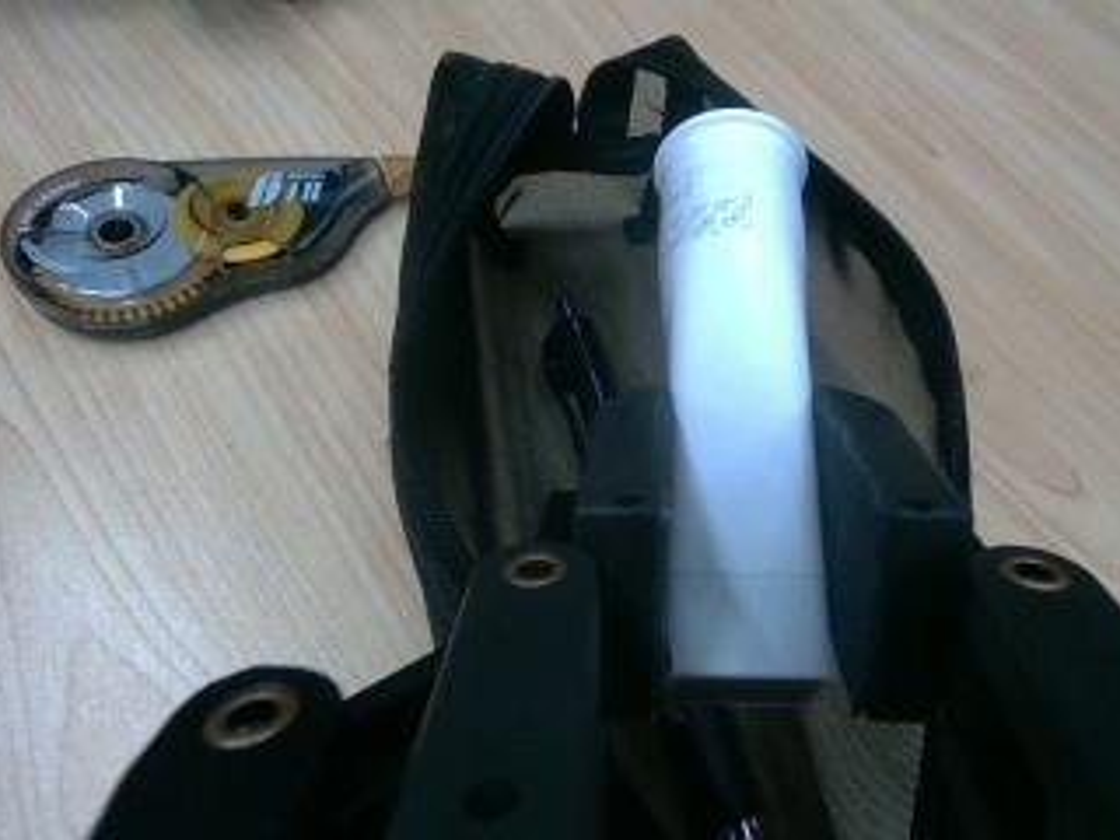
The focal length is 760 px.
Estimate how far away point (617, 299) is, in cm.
21.5
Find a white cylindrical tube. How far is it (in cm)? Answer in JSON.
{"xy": [750, 624], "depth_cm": 9.1}
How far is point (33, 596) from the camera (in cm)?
15.7
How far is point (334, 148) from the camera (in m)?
0.23
